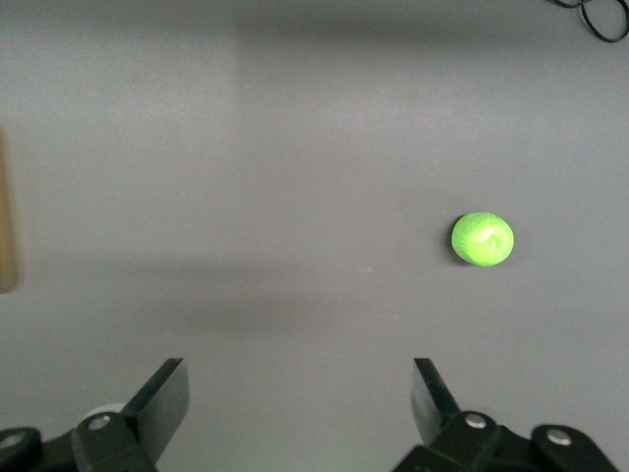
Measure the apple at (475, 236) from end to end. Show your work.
True size ≈ 7.7 cm
Endpoints: (453, 229), (512, 248)
Apparent size = √((512 − 453)² + (248 − 229)²) = 62 px
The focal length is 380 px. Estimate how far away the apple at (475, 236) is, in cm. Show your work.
Depth = focal length × true size / apparent size = 380 × 7.7 / 62 = 47.2 cm
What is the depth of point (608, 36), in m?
0.494
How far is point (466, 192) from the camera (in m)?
0.537
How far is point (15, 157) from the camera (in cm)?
54.0
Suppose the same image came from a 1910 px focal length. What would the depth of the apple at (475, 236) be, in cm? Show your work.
Depth = focal length × true size / apparent size = 1910 × 7.7 / 62 = 237.2 cm
